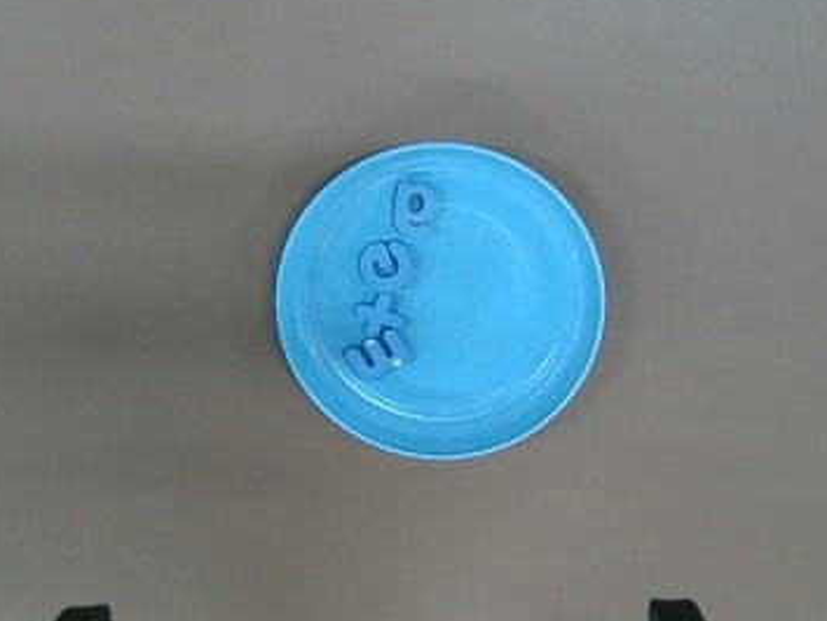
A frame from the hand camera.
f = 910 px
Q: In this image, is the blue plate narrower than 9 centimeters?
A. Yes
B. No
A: B
